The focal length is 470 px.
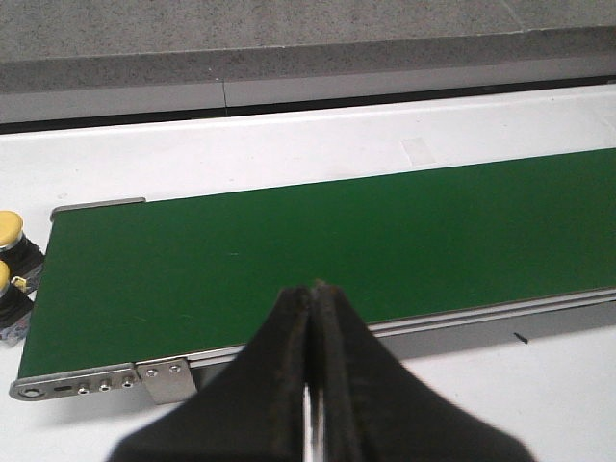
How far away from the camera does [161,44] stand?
53.8cm

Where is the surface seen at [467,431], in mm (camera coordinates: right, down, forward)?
(21, 29, 63)

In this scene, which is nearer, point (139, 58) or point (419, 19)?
point (139, 58)

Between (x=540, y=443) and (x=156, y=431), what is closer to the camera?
(x=156, y=431)

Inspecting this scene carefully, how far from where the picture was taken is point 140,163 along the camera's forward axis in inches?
21.72

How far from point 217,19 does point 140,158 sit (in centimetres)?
19.4

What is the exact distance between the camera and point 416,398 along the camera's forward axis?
7.0cm

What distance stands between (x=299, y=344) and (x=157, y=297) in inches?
11.55

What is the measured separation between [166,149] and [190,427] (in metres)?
0.538

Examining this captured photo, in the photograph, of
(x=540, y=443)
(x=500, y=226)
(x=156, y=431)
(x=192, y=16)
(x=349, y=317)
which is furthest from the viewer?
(x=192, y=16)

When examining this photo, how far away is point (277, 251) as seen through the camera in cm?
38.8

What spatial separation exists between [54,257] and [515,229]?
382 mm

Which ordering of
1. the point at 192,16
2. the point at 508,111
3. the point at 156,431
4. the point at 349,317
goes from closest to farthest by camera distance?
1. the point at 156,431
2. the point at 349,317
3. the point at 192,16
4. the point at 508,111

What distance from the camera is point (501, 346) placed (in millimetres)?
413

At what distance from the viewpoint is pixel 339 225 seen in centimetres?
40.8

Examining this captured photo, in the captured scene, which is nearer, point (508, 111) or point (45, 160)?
point (45, 160)

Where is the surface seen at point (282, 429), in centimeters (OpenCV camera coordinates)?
(-0.3, 2.9, 6.2)

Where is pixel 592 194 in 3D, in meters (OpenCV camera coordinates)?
(0.261, -0.014, 0.438)

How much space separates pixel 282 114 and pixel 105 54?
21.7 cm

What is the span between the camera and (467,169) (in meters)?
0.457

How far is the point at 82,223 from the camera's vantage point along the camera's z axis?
15.84 inches

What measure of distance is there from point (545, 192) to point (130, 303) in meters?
0.371

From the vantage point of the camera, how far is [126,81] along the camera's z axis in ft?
1.812
